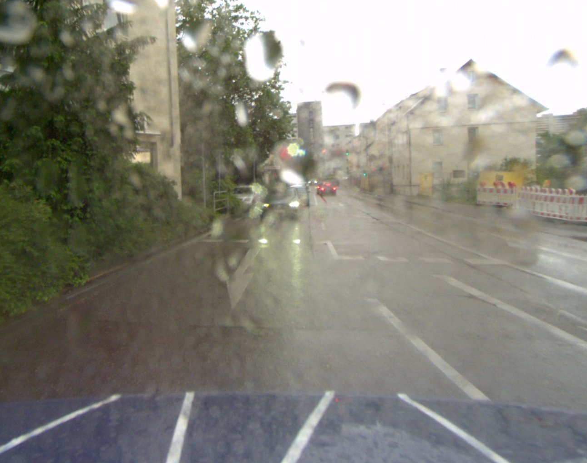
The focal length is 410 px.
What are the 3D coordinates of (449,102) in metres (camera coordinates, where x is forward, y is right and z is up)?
(39.81, 12.95, 11.42)

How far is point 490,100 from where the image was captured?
130 ft

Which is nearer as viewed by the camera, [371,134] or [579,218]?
[579,218]

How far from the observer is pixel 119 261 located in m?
6.95

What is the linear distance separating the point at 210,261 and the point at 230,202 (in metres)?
10.4

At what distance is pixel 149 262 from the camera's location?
27.8 ft

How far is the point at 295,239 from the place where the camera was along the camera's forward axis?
13028 mm

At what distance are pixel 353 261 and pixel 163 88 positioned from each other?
37.0ft

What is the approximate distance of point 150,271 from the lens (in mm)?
7828

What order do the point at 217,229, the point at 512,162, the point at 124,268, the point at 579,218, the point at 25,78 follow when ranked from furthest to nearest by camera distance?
the point at 512,162 > the point at 579,218 > the point at 217,229 > the point at 124,268 > the point at 25,78

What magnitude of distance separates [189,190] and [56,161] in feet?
52.8

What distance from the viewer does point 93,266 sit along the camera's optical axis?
21.0 feet

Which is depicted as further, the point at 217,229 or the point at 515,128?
the point at 515,128

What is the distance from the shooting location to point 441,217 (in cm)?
4127

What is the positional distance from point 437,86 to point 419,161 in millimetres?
13091

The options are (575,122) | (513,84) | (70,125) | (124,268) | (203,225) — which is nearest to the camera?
(70,125)

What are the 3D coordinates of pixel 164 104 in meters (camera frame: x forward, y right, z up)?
(16.16, -5.44, 5.28)

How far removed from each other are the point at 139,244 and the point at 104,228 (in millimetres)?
1551

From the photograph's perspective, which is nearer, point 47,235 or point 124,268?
point 47,235

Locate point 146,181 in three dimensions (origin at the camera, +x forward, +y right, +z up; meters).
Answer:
(9.83, -3.74, 1.23)

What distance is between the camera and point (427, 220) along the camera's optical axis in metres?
41.1

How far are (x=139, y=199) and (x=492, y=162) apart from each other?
3723 cm

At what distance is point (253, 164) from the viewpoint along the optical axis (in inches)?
1536
